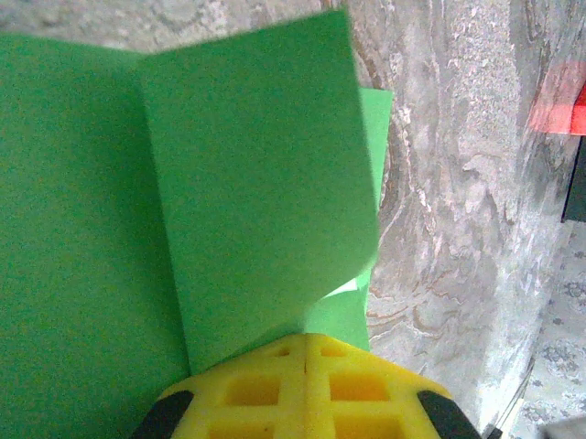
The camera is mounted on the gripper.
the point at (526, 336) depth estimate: 44cm
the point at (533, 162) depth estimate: 23cm
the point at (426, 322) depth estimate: 16cm
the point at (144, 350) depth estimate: 7cm
